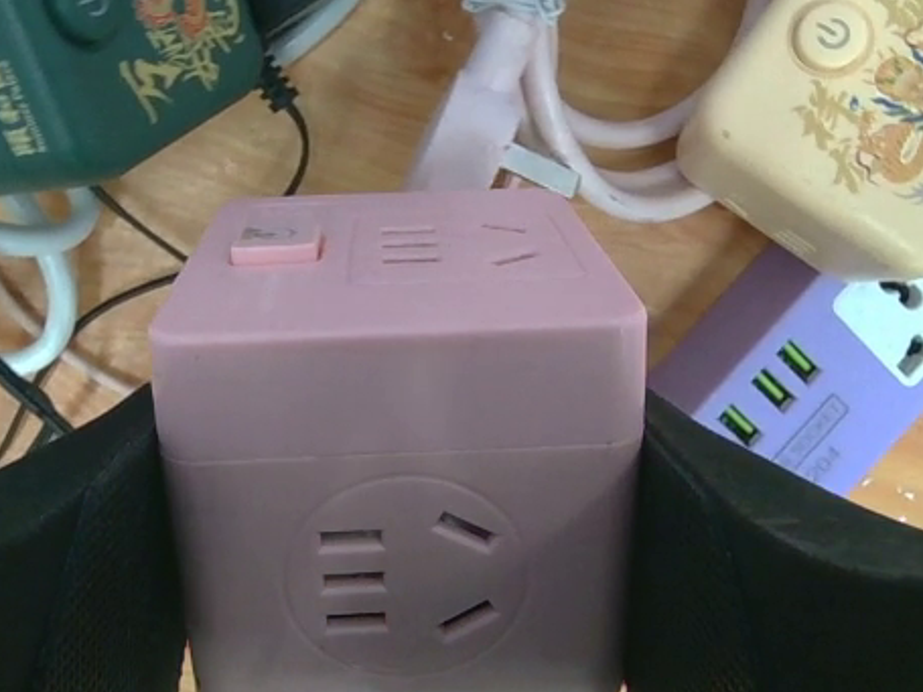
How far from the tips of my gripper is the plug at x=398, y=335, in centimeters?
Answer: 5.5 centimeters
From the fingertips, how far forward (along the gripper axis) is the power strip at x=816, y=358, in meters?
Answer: 0.043 meters
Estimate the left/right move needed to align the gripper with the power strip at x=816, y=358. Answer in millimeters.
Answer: right: 102 millimeters
